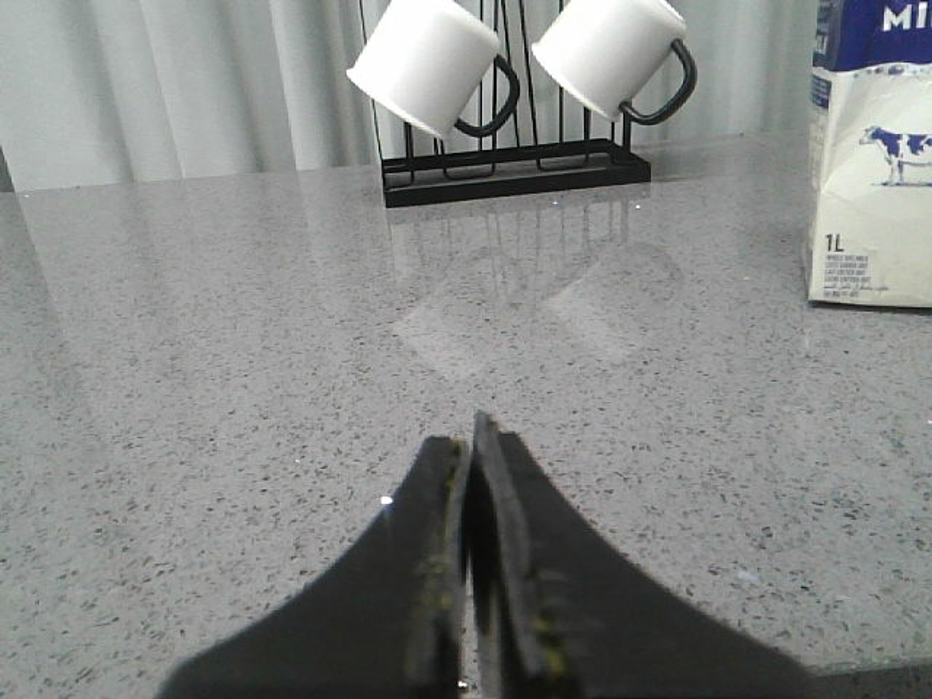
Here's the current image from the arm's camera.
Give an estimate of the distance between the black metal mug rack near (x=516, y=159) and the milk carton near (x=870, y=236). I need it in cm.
about 41.4 cm
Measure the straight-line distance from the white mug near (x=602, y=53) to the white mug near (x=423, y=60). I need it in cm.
about 13.3 cm
